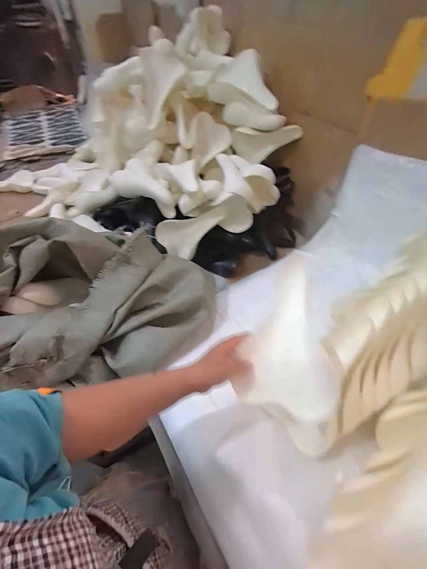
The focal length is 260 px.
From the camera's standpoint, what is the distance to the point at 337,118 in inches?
55.73

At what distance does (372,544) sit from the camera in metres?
0.35

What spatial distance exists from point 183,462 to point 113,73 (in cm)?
136.4

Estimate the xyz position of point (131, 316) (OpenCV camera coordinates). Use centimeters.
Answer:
(-20.2, 7.9, 64.5)

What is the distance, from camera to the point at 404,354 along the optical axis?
19.66 inches

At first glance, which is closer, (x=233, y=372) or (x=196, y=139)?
(x=233, y=372)

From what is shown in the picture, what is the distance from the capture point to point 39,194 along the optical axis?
4.687 ft

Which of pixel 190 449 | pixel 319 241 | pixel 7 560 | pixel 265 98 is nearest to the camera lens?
pixel 7 560

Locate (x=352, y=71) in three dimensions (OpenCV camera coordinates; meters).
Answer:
(0.649, -0.991, 1.217)

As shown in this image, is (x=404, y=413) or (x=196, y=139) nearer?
(x=404, y=413)

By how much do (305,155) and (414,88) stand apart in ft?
1.43

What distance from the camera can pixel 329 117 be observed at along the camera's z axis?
1.40 m

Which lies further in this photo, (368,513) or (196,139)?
(196,139)

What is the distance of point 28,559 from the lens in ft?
0.54

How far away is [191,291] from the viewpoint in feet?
2.12

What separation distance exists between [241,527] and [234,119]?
4.197 ft

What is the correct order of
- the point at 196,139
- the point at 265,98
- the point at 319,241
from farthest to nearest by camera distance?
the point at 196,139 > the point at 265,98 > the point at 319,241

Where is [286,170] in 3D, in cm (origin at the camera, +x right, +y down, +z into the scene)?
(31.0, -48.6, 111.2)

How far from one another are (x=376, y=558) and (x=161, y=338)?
1.671ft

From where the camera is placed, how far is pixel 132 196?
1.03 m

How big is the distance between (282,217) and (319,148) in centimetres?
29.3

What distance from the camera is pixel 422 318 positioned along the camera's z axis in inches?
19.51

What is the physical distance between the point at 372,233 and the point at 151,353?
0.74 m
